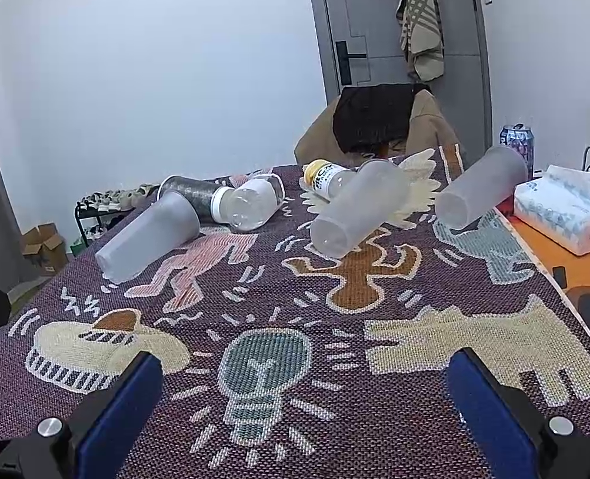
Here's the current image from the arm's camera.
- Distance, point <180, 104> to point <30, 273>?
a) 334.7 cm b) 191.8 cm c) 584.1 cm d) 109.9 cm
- b
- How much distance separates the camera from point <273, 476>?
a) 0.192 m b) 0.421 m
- a
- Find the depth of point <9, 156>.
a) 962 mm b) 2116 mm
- b
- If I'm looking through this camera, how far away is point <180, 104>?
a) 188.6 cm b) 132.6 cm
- a
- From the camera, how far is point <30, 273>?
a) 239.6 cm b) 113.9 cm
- a
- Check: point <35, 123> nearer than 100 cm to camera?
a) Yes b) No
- b
